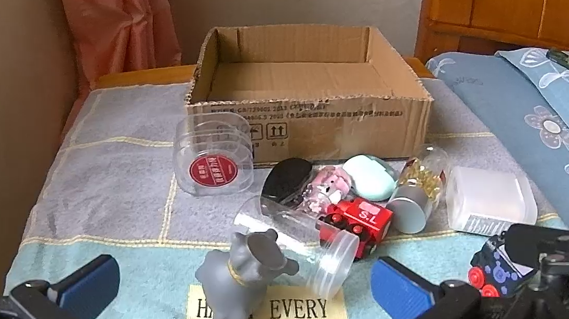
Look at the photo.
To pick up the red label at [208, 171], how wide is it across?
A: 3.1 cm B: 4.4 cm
B: 4.4 cm
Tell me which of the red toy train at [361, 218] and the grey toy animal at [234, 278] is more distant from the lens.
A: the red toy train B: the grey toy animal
A: the red toy train
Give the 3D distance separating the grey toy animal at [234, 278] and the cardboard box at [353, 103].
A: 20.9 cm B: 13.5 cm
A: 20.9 cm
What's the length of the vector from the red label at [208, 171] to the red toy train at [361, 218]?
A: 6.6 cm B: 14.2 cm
B: 14.2 cm
